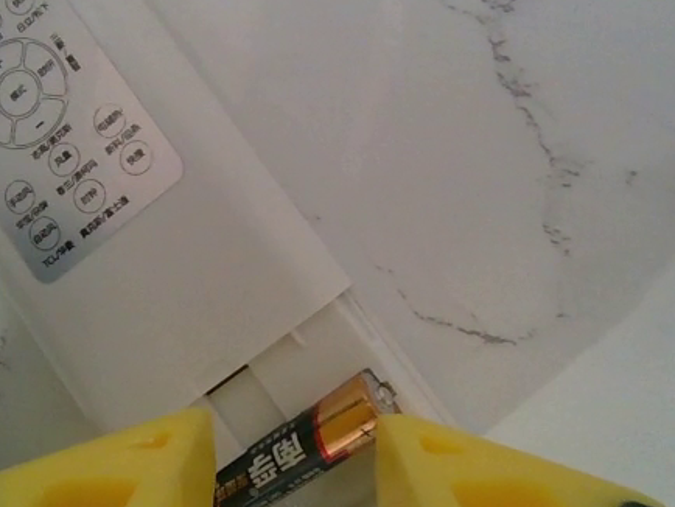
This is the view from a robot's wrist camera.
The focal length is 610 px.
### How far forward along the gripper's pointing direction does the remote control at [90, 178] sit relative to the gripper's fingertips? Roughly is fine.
0.03 m along the approach axis.

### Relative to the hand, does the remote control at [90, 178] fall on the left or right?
I'd say left.

